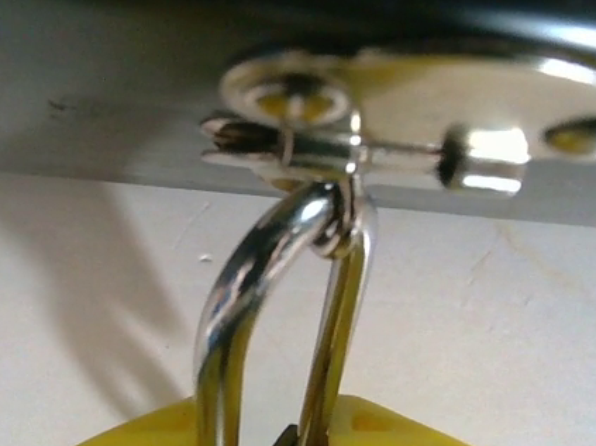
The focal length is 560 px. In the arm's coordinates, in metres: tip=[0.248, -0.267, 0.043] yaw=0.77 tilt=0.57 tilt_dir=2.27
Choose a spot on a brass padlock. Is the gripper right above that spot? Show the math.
Brass padlock: at (231, 307)
Where the gripper would land: (266, 395)
Gap right in the picture ≈ -0.005 m
Gap up in the picture ≈ 0.022 m
Picture right, in the arm's axes = (cos(yaw), sin(yaw)) = (cos(0.77), sin(0.77)) = (0.718, 0.696)
Picture up, in the arm's axes = (-sin(yaw), cos(yaw)) = (-0.696, 0.718)
Move = gap right × picture right + gap up × picture up = -0.005 × (0.718, 0.696) + 0.022 × (-0.696, 0.718) = (-0.019, 0.012) m
Goal = tip + move = (0.248, -0.267) + (-0.019, 0.012) = (0.229, -0.255) m
Length of the move = √((-0.019)² + 0.012²) = 0.022 m
Lined up (within 0.02 m)? 0.022 ≥ 0.02, so no
